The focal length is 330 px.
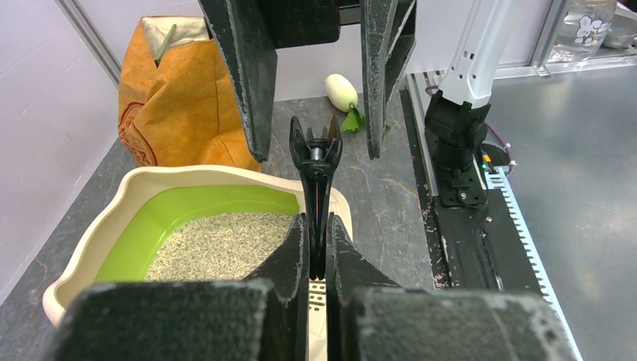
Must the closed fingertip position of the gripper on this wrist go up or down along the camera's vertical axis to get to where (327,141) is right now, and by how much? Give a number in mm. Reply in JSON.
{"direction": "up", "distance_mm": 37}

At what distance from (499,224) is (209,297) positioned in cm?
54.8

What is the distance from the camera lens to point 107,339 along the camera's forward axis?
3.0 centimetres

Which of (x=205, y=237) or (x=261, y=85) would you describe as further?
(x=205, y=237)

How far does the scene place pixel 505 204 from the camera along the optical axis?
0.520 meters

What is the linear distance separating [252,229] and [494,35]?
441 millimetres

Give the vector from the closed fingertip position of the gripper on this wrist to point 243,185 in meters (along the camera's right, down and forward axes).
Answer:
(-0.124, -0.012, 0.362)

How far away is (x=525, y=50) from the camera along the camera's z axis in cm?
74.1

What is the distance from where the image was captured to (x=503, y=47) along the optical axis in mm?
419

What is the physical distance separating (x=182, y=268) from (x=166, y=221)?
102mm

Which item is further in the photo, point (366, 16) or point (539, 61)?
point (539, 61)

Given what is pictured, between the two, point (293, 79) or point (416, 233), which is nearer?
point (416, 233)

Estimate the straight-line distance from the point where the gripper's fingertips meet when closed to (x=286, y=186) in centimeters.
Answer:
32.7

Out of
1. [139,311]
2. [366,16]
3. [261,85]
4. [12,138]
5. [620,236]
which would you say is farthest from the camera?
[12,138]

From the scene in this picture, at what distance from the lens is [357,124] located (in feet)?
2.224

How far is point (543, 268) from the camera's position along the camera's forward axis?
449 millimetres

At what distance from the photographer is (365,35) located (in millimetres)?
129

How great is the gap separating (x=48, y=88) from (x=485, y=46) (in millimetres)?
804

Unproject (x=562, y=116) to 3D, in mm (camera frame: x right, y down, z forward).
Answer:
(472, -127, 635)

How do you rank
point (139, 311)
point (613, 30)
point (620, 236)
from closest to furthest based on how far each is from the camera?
point (139, 311), point (620, 236), point (613, 30)

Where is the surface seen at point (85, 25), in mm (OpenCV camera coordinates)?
(-539, -351, 725)

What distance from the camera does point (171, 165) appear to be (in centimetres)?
53.0

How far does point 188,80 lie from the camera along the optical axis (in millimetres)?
477

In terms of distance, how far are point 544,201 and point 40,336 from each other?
0.815 meters

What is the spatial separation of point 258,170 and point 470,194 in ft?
1.282

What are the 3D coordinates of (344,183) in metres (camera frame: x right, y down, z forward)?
(0.038, 0.005, 0.604)

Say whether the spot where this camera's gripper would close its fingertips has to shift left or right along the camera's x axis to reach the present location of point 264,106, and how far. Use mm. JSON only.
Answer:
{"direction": "left", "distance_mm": 27}
